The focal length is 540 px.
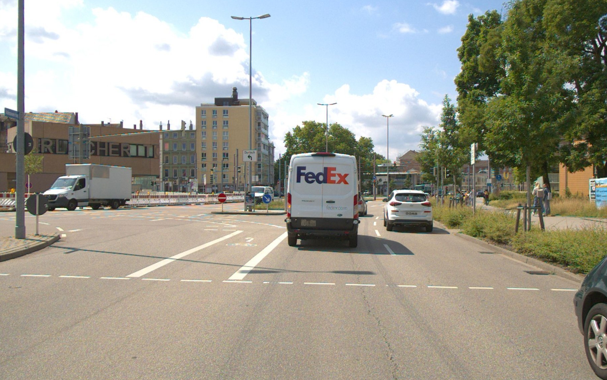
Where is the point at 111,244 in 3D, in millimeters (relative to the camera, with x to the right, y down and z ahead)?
(-5243, 1411, 14832)

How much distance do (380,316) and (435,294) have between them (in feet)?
5.75

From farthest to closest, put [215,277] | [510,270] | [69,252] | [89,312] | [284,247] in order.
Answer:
[284,247] → [69,252] → [510,270] → [215,277] → [89,312]

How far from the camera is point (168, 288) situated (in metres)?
8.59

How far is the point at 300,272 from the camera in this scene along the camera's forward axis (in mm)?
10399

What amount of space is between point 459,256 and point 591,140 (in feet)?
90.1

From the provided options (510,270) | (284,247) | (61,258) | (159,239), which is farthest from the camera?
(159,239)

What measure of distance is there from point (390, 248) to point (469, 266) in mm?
3675

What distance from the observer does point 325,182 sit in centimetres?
1424

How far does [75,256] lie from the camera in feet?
40.2

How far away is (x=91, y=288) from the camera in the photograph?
845 cm

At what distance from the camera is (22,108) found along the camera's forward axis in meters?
14.5

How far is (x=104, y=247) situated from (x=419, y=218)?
39.0 ft

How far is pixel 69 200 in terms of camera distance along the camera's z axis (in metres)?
35.3

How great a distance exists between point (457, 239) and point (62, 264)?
500 inches

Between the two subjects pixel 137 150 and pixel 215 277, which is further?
pixel 137 150

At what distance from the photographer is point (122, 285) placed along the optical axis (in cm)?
877

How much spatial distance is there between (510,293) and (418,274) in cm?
224

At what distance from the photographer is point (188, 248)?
1410cm

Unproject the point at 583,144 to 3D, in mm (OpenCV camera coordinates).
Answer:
(18541, -2851, 35356)

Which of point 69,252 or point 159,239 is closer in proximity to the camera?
point 69,252

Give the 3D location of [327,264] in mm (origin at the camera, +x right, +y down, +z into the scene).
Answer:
(523, 1526, 11641)

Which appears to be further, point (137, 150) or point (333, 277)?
point (137, 150)
